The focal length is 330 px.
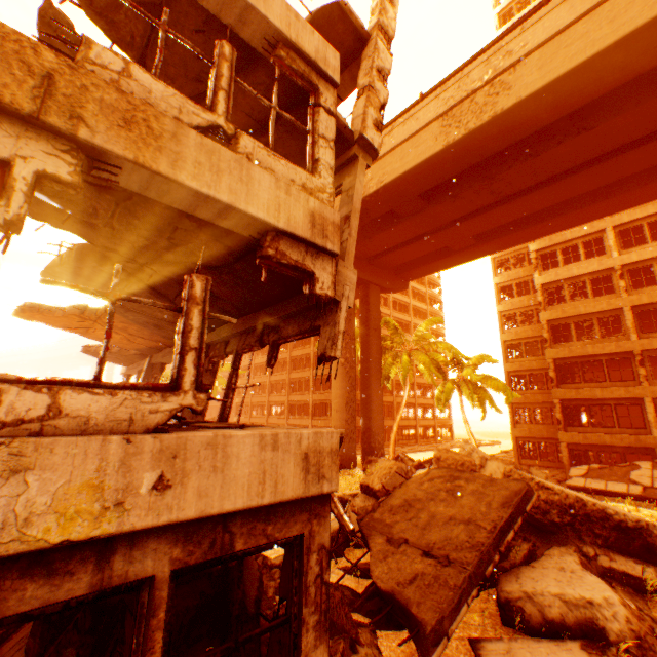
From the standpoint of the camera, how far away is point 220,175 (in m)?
3.50

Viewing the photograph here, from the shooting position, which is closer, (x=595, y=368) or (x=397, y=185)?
(x=397, y=185)

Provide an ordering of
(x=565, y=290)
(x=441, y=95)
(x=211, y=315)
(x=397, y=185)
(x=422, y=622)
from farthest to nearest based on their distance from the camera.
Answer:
(x=565, y=290) > (x=397, y=185) > (x=441, y=95) > (x=422, y=622) > (x=211, y=315)

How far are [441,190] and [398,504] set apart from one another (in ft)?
55.6

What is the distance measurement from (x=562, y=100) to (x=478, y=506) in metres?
14.6

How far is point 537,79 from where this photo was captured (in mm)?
11945

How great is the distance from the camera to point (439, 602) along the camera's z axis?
452cm

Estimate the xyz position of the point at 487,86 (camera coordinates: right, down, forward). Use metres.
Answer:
(6.39, -9.73, 13.23)

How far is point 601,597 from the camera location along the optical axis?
4.83 m

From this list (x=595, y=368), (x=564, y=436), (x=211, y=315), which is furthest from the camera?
(x=595, y=368)

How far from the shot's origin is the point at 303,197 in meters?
4.29

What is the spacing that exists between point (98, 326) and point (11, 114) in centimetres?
852

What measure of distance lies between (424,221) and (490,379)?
428 inches

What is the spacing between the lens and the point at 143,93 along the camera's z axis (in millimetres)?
3184

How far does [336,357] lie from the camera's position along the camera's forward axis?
15.8ft

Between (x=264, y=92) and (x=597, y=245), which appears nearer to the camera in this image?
(x=264, y=92)

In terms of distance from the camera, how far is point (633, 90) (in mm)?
12641

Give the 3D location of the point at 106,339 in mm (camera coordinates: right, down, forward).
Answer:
(-1831, 89, 2707)

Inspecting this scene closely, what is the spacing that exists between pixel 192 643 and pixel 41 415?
152 inches

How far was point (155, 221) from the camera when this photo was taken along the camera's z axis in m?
4.29

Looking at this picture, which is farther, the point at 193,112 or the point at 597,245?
the point at 597,245

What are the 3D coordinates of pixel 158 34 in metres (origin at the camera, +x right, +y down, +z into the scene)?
(-2.47, -4.28, 4.79)

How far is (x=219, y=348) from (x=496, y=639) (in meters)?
7.27
